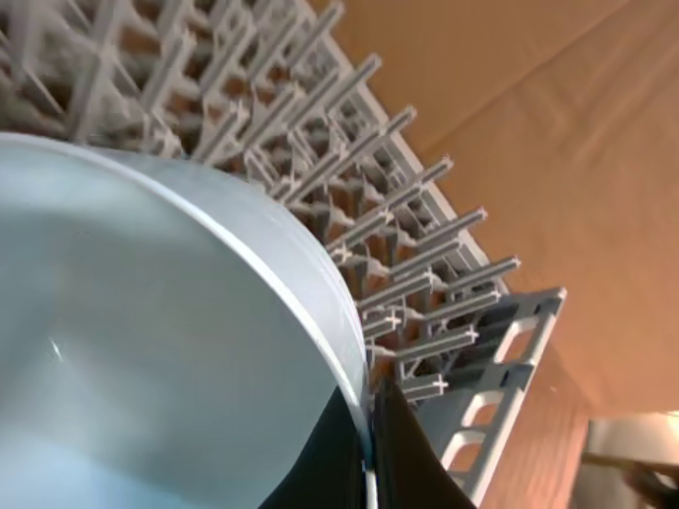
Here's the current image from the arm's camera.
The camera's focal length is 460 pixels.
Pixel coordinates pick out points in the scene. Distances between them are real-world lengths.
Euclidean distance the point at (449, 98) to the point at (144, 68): 29 centimeters
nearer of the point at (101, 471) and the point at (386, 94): The point at (101, 471)
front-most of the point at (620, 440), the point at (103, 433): The point at (103, 433)
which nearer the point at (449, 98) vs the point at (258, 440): The point at (258, 440)
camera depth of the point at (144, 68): 33 centimeters
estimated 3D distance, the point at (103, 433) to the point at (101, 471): 1 centimeter
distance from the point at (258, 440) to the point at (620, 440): 236 centimeters
